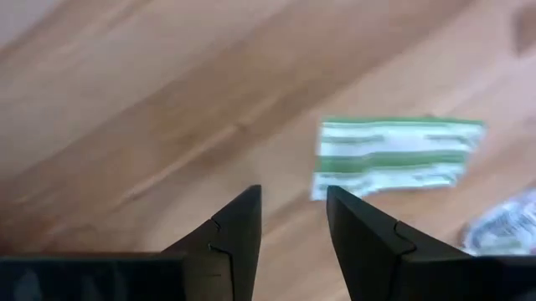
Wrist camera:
**Question:** I need to line up with the long green-white bandage packet at (380, 154). How far sideways, in centimeters? No need to be exact. Say it as you would aloud.
**Answer:** four centimetres right

**Question:** Depth estimate for the long green-white bandage packet at (380, 154), please. I need it in centimeters. No need to be exact. Say it as you would aloud.
**Answer:** twelve centimetres

